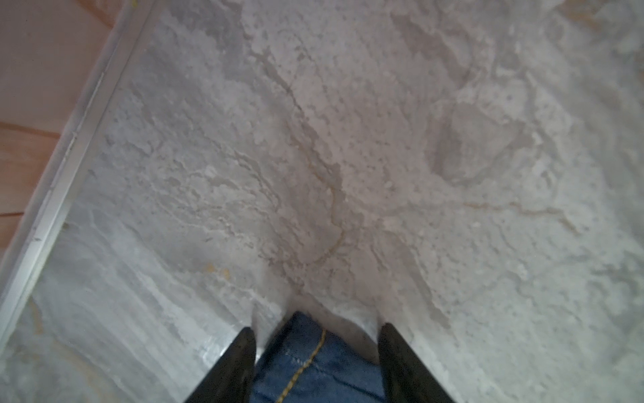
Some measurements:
**Question:** What's the depth of the spot at (498, 206) in this frame (centimetres)? Roughly is fine. Return JSON.
**Answer:** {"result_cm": 9}

**Question:** Range to the spot at (484, 85) (centimetres)? Roughly is fine. Return JSON.
**Answer:** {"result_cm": 9}

**Question:** What's the distance to the spot at (56, 214) from the camera position (centimetres)? Roughly is fine. Return JSON.
**Answer:** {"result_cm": 10}

**Question:** How far from the camera would you say the spot at (570, 39) is (centimetres)? Roughly is fine. Return JSON.
**Answer:** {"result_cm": 8}

**Question:** I want to know how far the spot at (56, 214) is from the spot at (505, 111). Give it in centimetres. Roughly is fine. Return JSON.
**Answer:** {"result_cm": 19}

**Question:** how far is the spot at (278, 187) from the spot at (498, 206) in real life
Give it in centimetres. Roughly is fine. Return JSON.
**Answer:** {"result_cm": 9}

**Question:** What's the depth to the spot at (571, 176) (centimetres)? Roughly is fine. Return JSON.
**Answer:** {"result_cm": 9}

